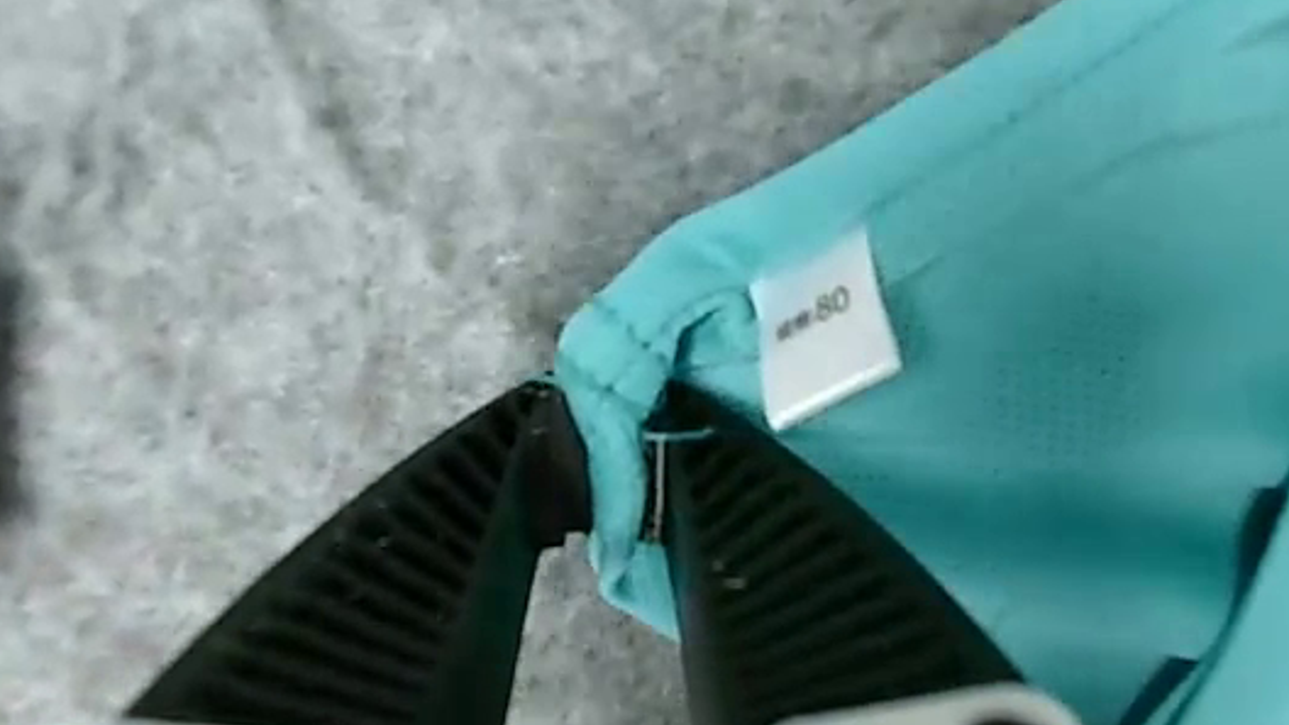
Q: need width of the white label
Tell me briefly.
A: It measures about 1.3 cm.
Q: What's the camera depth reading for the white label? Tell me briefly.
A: Looks like 11.1 cm.
